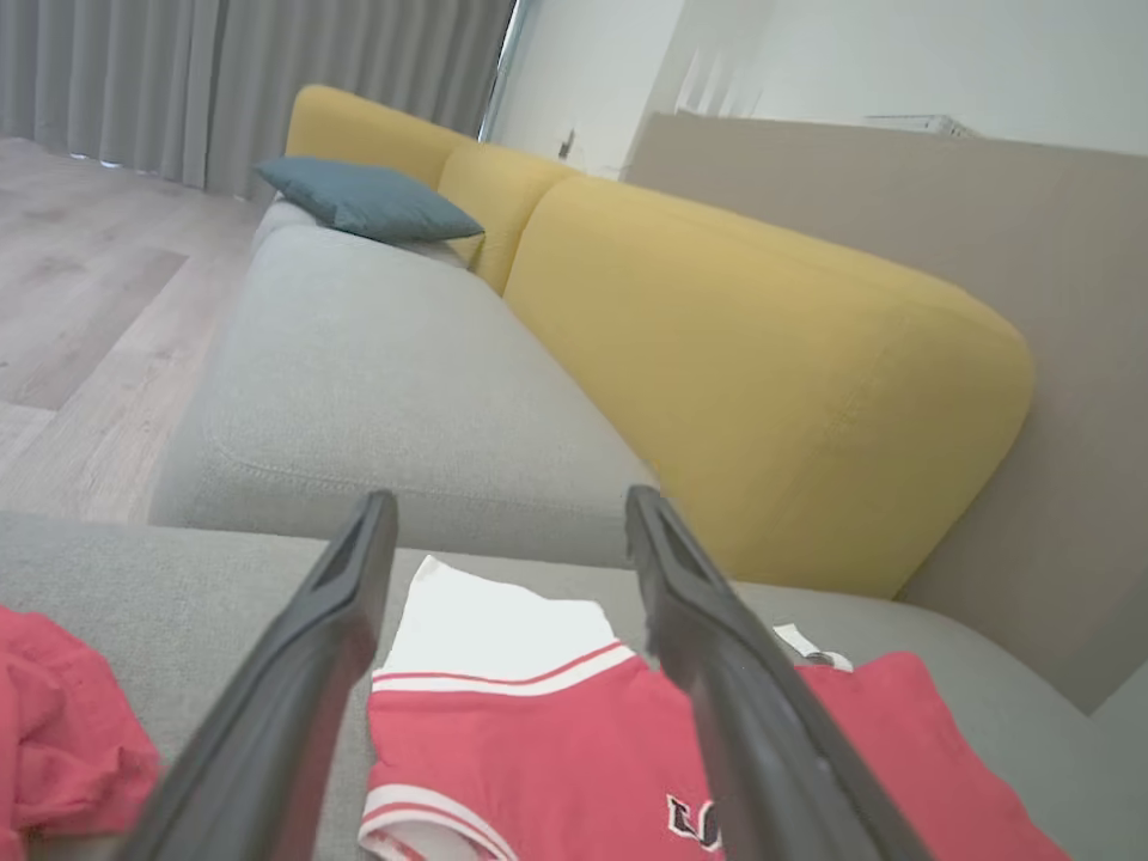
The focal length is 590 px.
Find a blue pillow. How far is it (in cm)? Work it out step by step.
Location: (366, 199)
Opposite edges: (260, 173), (482, 229)
Size in the image = sqrt((482 - 260)**2 + (229 - 173)**2) = 229 px
Physical size ~ 62.6 cm
Depth = focal length * physical size / size in the image = 590 * 62.6 / 229 = 161.3 cm
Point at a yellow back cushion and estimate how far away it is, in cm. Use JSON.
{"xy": [807, 378], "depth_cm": 63.1}
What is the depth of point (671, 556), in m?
0.087
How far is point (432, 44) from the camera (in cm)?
308.9
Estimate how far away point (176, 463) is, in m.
0.543
